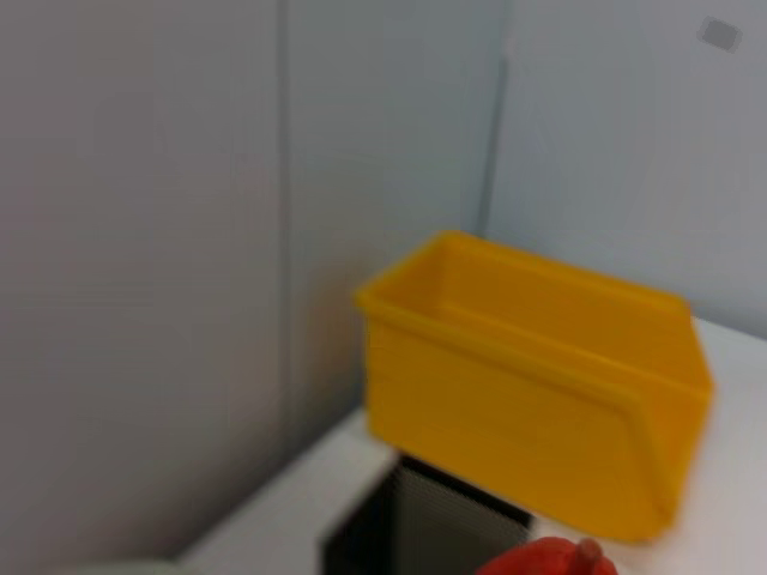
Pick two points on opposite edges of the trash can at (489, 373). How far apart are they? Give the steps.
Physical size ≈ 21.8 cm
Edge pixels: (366, 337), (700, 434)
Apparent size = √((700 - 366)² + (434 - 337)²) = 348 px
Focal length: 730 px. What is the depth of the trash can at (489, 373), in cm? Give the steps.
Distance from the camera = focal length · physical size / apparent size = 730 · 21.8 / 348 = 45.7 cm
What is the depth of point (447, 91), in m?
0.669
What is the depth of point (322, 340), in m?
0.577
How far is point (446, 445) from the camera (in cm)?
49.6
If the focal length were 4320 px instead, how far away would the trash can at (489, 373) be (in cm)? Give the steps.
Distance from the camera = focal length · physical size / apparent size = 4320 · 21.8 / 348 = 270.6 cm
